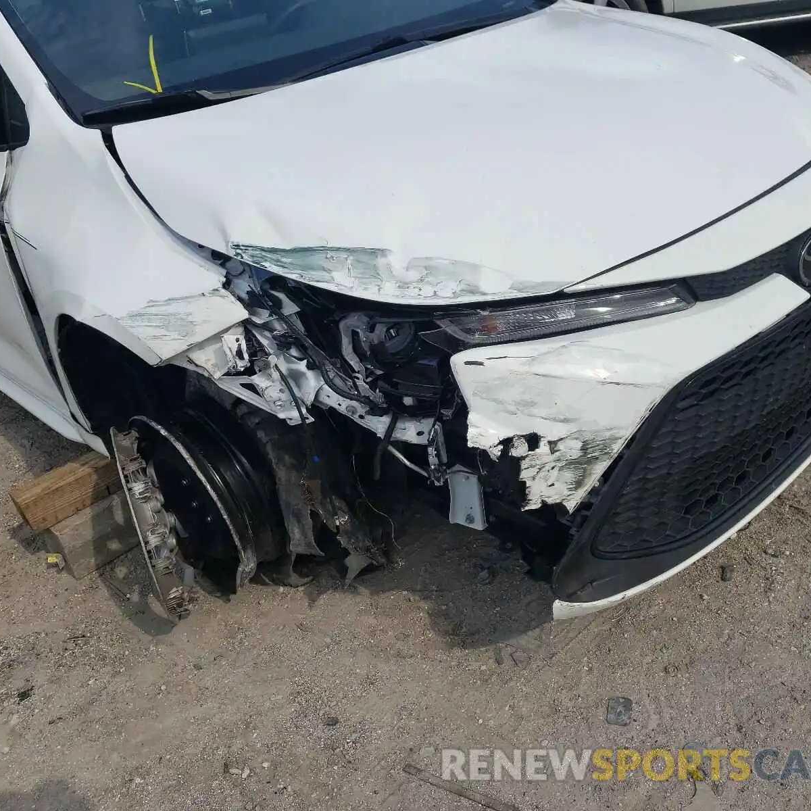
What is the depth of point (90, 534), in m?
2.826
